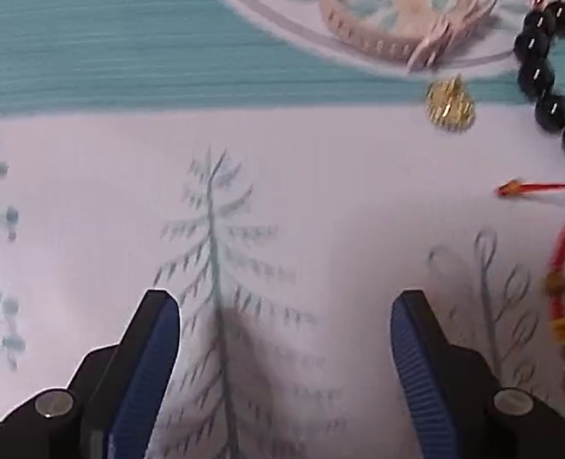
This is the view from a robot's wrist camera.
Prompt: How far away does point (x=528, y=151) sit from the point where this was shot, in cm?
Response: 18.1

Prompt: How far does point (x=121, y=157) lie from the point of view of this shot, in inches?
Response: 6.5

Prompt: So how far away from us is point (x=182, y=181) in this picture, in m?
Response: 0.164

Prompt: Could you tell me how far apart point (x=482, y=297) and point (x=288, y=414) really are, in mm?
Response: 72

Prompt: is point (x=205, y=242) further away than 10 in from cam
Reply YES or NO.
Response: NO

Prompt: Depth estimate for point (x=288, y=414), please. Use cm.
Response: 14.6

